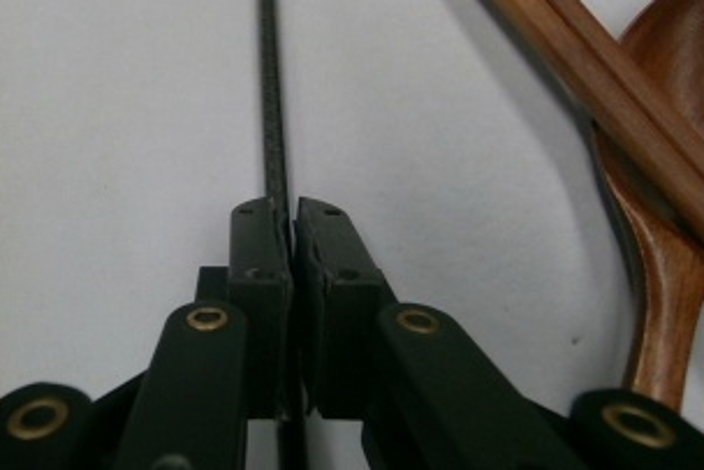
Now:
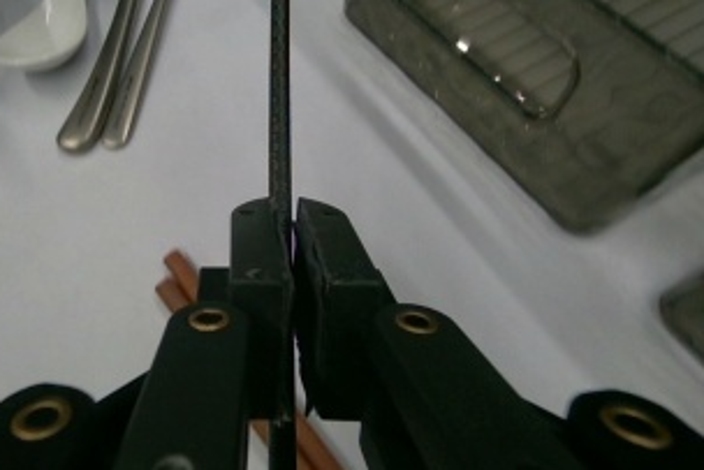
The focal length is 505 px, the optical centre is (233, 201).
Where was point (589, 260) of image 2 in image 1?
out of view
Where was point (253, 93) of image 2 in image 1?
out of view
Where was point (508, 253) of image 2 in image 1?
out of view
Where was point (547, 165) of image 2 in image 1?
out of view
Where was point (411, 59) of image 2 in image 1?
out of view
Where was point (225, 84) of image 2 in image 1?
out of view
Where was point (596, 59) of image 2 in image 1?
out of view
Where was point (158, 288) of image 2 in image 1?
out of view
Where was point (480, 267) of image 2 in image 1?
out of view
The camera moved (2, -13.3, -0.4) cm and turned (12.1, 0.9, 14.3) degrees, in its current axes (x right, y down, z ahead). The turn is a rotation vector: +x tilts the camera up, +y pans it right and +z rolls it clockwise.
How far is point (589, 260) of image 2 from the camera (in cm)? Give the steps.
In image 1: out of view, so can't triangulate
Depth by eye ≈ 17.3 cm
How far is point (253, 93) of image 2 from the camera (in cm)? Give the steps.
In image 1: out of view, so can't triangulate
Depth by eye ≈ 22.9 cm
